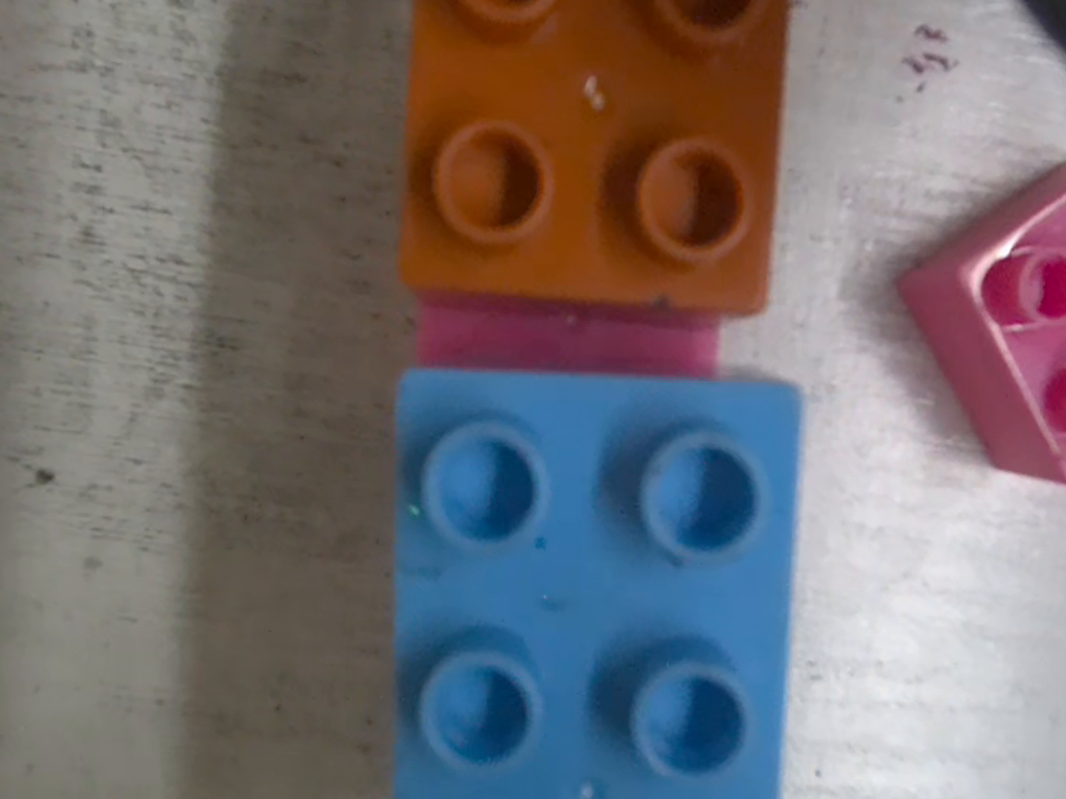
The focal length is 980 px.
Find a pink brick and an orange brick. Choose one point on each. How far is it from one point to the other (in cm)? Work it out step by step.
Pink brick: at (468, 332), depth: about 9.0 cm
Orange brick: at (596, 87), depth: about 8.1 cm
Difference across the image: about 2.1 cm
Depth difference = 9.0 - 8.1 = 0.9 cm
Straight-line distance = sqrt(difference across the image^2 + depth difference^2) = sqrt(2.1^2 + 0.9^2) = 2.3 cm
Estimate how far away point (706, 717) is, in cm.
8.2
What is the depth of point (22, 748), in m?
0.138
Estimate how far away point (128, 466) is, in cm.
13.6
